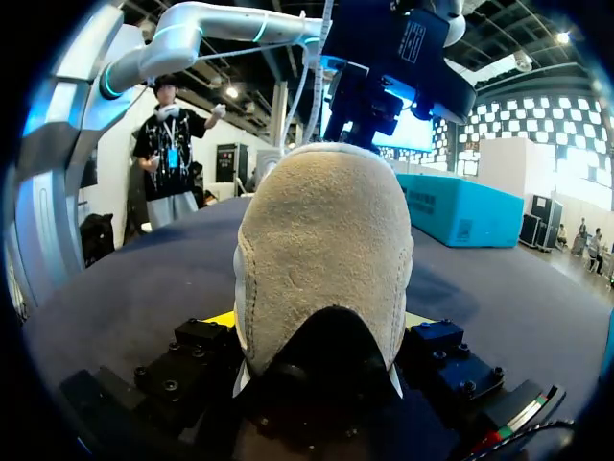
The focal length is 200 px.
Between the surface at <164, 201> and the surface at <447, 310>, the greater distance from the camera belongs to the surface at <164, 201>.
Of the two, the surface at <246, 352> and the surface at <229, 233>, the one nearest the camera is the surface at <246, 352>.
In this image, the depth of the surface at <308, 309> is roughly 2.5 in.
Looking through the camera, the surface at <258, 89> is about 180.0 in away.
